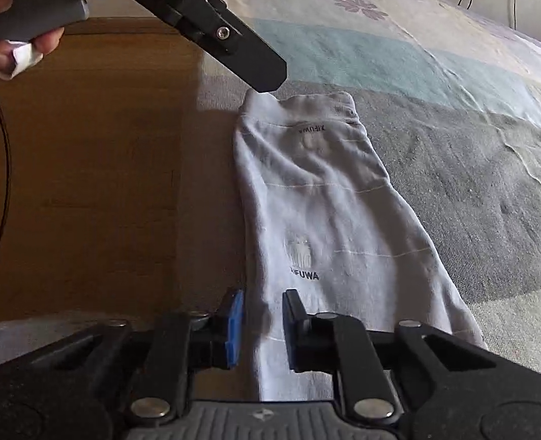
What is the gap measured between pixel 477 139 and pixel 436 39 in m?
0.31

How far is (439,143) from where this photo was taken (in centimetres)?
31.4

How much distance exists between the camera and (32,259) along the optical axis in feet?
2.30

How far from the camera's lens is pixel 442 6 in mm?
778

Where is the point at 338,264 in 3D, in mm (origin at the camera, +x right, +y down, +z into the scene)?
(37, 24, 205)

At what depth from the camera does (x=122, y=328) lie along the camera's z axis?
85 mm

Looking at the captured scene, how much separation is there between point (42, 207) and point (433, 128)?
2.756 ft

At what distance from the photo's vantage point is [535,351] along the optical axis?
187 millimetres

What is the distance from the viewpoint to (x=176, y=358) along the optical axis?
0.240 feet

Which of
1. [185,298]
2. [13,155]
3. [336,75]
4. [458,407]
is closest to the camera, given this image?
[458,407]

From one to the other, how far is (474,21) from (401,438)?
1.06 m

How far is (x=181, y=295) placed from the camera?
19.9cm

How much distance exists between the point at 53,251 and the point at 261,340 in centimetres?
74.3

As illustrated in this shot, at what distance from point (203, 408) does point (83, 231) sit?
0.82 metres

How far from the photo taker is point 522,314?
20.6 centimetres

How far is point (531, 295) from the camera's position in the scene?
217mm

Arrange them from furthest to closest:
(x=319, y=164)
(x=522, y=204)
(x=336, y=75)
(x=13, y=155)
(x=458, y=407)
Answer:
(x=13, y=155)
(x=336, y=75)
(x=522, y=204)
(x=319, y=164)
(x=458, y=407)

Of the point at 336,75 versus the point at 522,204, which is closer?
the point at 522,204

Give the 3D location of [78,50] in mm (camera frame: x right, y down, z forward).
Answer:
(-763, -671, 1253)

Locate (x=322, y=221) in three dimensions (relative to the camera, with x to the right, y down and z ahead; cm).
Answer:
(3.1, 0.1, 22.3)

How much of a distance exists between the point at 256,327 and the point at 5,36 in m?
0.17

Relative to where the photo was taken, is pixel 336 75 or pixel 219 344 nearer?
pixel 219 344

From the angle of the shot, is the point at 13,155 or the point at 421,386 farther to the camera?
the point at 13,155
